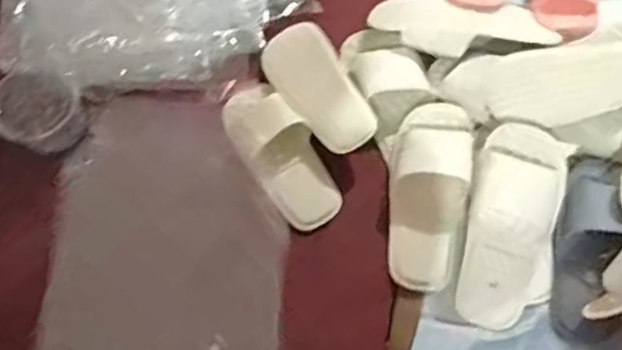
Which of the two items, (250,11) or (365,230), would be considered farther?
(250,11)

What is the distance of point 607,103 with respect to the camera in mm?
760

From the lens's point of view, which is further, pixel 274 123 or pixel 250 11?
pixel 250 11

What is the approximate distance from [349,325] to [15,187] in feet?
1.55

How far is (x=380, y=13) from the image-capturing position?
0.89 m

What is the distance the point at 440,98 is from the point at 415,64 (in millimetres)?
59

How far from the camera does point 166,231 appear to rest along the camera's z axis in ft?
2.62

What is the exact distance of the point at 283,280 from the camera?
79.1cm

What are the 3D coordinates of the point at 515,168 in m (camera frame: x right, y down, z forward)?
(0.250, -0.008, 0.754)

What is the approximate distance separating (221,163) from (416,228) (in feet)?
0.87

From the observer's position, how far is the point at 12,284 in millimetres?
774

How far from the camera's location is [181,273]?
792 mm

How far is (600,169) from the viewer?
31.05 inches

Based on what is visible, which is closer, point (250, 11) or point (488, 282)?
point (488, 282)

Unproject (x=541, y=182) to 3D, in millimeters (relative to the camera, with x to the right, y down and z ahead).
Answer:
(278, 9, 744)

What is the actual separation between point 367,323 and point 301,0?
1.570 ft

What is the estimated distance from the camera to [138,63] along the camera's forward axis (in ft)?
2.70

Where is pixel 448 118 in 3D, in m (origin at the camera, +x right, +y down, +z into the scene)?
(0.187, -0.077, 0.838)

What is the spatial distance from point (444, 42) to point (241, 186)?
0.34 m

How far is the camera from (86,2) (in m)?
0.85

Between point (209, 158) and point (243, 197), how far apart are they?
2.72 inches
